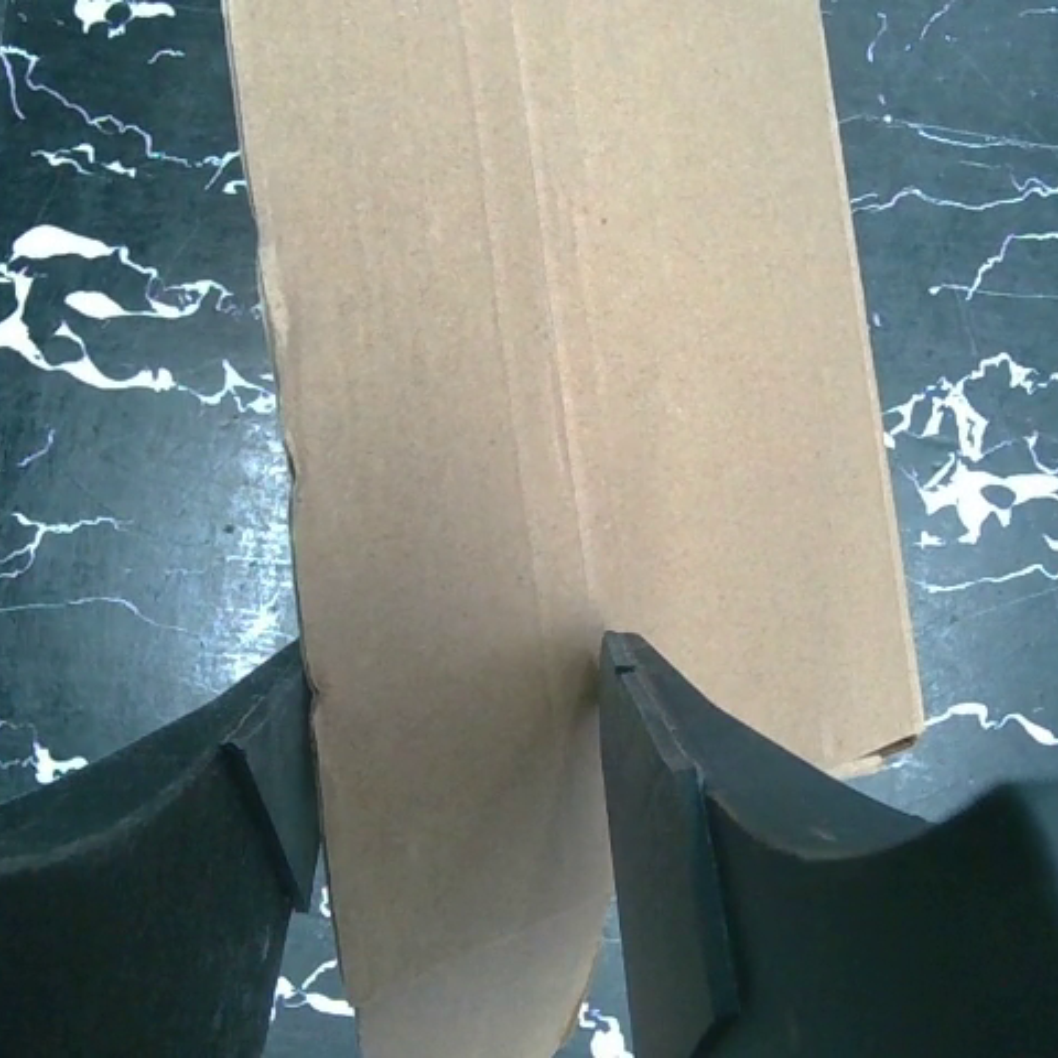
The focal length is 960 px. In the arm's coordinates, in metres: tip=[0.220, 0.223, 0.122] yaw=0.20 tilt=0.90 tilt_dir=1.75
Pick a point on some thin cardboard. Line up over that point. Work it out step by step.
Thin cardboard: at (563, 292)
Where the gripper would land: (464, 651)
Error right in the picture ≈ 0.016 m
Error up in the picture ≈ 0.059 m
Picture right, in the arm's axes = (cos(yaw), sin(yaw)) = (cos(0.20), sin(0.20)) = (0.980, 0.199)
Picture up, in the arm's axes = (-sin(yaw), cos(yaw)) = (-0.199, 0.980)
Move = error right × picture right + error up × picture up = 0.016 × (0.980, 0.199) + 0.059 × (-0.199, 0.980) = (0.004, 0.061) m
New position = tip + move = (0.220, 0.223) + (0.004, 0.061) = (0.224, 0.284) m
Distance to move = √(0.004² + 0.061²) = 0.061 m
Lined up before the move (within 0.02 m)? 0.061 ≥ 0.02, so no
